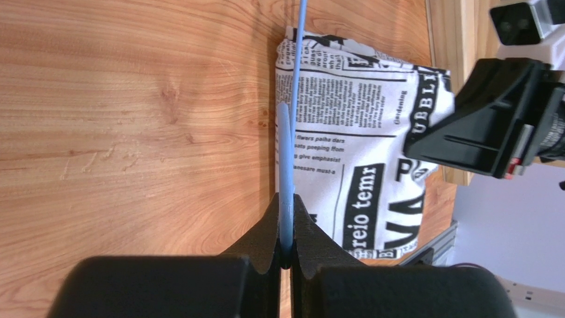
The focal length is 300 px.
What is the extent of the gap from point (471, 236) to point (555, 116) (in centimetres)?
70.2

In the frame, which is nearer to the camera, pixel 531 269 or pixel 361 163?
pixel 361 163

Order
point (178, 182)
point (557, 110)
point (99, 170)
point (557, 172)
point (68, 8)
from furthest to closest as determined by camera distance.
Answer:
1. point (557, 172)
2. point (557, 110)
3. point (178, 182)
4. point (99, 170)
5. point (68, 8)

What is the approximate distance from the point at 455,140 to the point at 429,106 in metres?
0.039

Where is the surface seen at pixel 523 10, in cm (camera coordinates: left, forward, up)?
(-20.3, 25.0, 12.5)

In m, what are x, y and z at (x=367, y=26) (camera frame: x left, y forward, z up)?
(-0.105, 0.371, 0.164)

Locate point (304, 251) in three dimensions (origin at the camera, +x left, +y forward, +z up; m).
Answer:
(-0.006, 0.080, -0.025)

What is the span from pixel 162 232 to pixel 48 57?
13.3 centimetres

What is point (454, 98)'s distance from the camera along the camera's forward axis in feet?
0.853

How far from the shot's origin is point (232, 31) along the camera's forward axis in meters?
0.243

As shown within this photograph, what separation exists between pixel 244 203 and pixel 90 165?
131 mm

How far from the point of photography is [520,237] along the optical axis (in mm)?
761

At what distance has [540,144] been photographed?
26.0 cm

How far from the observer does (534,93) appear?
245 mm

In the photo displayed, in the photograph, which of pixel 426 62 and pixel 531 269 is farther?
pixel 531 269

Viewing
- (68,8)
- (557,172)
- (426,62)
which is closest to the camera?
(68,8)

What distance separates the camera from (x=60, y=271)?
18.7 cm

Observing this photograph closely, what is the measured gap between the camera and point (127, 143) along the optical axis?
0.202 m

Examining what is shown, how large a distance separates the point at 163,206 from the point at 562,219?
906mm

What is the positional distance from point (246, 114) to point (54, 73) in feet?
0.449

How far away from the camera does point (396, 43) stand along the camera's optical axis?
42.9 centimetres

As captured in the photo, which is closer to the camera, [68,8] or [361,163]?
[68,8]

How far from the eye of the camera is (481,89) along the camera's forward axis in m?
0.259
